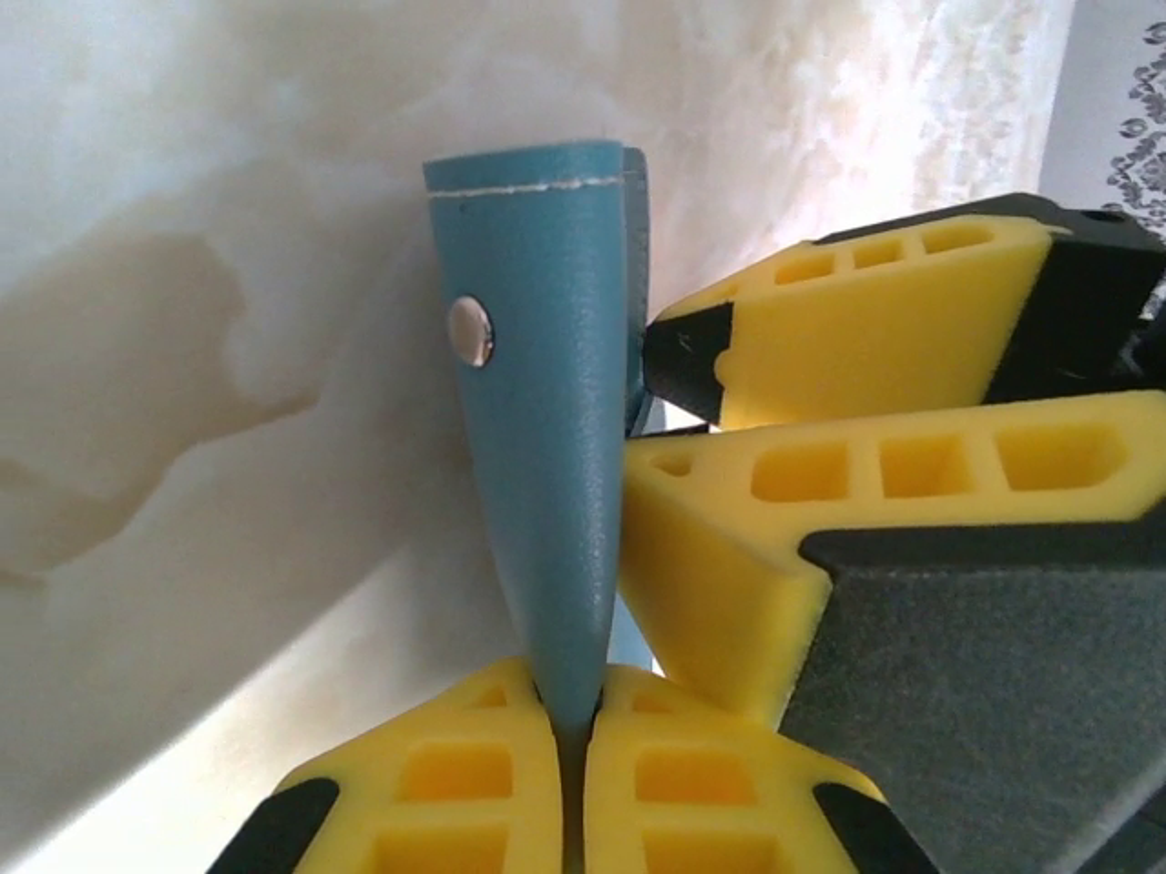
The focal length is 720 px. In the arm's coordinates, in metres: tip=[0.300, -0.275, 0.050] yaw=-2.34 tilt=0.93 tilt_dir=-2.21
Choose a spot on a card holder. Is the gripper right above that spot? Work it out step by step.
Card holder: pixel (549, 419)
Spot straight below the gripper: (404, 615)
Offset right in the picture ≈ -0.011 m (measured in the arm's xy plane; from this camera angle, the point appears right of the landing spot)
Offset up in the picture ≈ 0.043 m
Picture right, in the arm's axes = (cos(yaw), sin(yaw)) = (cos(-2.34), sin(-2.34)) = (-0.696, -0.718)
Picture up, in the arm's axes = (-sin(yaw), cos(yaw)) = (0.718, -0.696)
Move = offset right * picture right + offset up * picture up = -0.011 * (-0.696, -0.718) + 0.043 * (0.718, -0.696) = (0.039, -0.022) m
Target = tip + move = (0.300, -0.275) + (0.039, -0.022) = (0.339, -0.297) m
Length of the move = sqrt(0.039^2 + (-0.022)^2) = 0.045 m
Lined up (within 0.02 m)? 0.045 >= 0.02, so no
